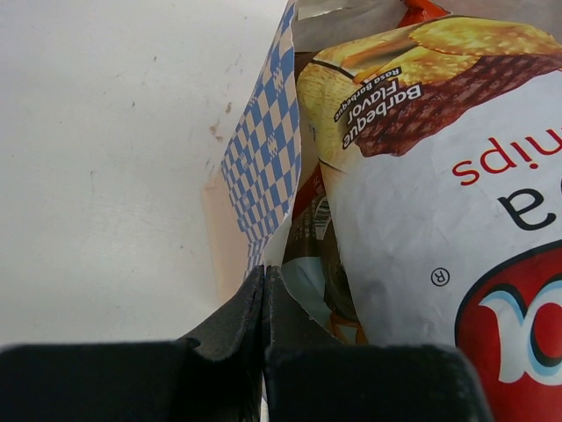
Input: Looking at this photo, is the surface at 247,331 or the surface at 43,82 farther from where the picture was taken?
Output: the surface at 43,82
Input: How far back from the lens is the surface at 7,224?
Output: 0.338 metres
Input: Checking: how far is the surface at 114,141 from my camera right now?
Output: 0.374 metres
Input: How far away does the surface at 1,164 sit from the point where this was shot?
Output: 0.345 metres
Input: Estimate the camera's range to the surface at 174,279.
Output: 0.367 metres
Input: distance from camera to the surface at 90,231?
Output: 0.355 metres
